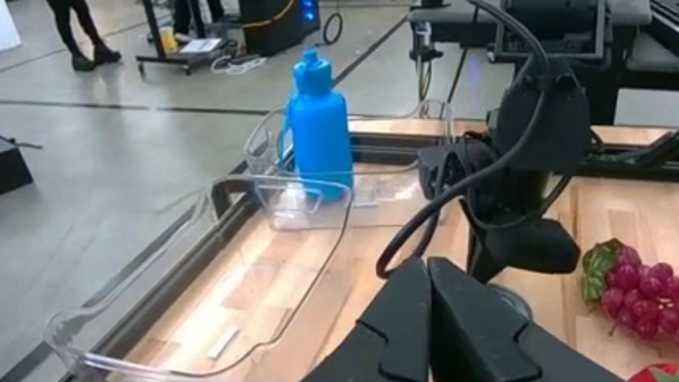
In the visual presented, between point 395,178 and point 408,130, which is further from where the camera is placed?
point 408,130

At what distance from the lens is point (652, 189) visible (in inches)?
25.33

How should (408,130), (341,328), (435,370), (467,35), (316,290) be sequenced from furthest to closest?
(467,35) → (408,130) → (316,290) → (341,328) → (435,370)

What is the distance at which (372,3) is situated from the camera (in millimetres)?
5877

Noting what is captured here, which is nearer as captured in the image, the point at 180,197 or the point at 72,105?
the point at 180,197

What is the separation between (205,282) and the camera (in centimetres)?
58.4

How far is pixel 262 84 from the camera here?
3.955 metres

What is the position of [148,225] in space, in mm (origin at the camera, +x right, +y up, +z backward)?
(-853, -156, -2381)

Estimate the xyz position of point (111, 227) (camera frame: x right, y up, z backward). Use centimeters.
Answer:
(-102.3, -16.4, -240.5)

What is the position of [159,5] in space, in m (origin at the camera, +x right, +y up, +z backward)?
(-1.730, 1.796, -5.084)

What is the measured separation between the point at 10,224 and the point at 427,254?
2.566 meters

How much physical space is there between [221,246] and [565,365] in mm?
603

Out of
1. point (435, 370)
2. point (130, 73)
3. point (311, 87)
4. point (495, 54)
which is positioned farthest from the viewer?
point (130, 73)

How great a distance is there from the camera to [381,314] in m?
0.077

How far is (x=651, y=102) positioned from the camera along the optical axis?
999 mm

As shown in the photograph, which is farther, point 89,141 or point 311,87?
point 89,141

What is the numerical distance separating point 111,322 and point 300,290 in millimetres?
186

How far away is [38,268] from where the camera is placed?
219.9 cm

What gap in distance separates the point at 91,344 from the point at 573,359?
51.9cm

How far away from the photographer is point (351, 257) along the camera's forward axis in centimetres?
59.3

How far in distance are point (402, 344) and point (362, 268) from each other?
0.510m

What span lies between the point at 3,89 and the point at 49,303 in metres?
3.233

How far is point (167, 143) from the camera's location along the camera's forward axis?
317.7 cm
